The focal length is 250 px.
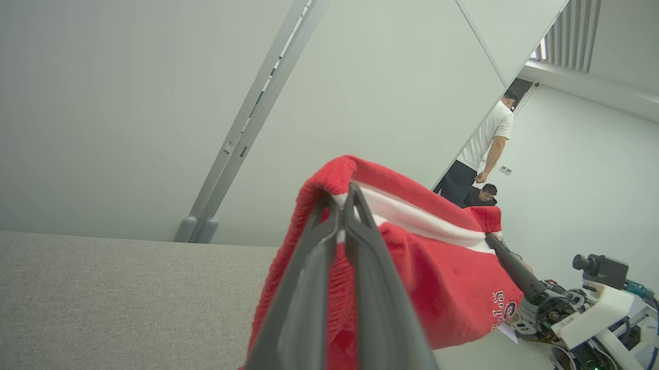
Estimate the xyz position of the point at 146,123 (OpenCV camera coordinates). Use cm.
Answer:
(-42.0, -12.6, 56.4)

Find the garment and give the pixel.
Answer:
(443, 277)

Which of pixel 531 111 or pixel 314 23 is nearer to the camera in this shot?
pixel 314 23

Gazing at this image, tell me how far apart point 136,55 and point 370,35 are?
0.61m

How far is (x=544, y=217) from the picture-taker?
3630 mm

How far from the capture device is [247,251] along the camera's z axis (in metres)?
0.57

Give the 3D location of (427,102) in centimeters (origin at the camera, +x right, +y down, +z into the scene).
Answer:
(40.9, -31.8, 105.3)

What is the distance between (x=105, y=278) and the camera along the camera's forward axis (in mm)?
335

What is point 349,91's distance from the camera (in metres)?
0.82

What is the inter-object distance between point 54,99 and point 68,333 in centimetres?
45.2

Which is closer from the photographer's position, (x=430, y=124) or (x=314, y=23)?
(x=314, y=23)

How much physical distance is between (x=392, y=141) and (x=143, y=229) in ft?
3.00

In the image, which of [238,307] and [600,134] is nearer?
[238,307]

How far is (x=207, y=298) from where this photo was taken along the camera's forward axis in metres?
0.39

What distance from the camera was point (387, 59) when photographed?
83.5cm

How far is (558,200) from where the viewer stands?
3.61 metres

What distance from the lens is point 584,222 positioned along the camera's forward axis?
11.190ft

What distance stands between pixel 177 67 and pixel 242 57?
0.15 m
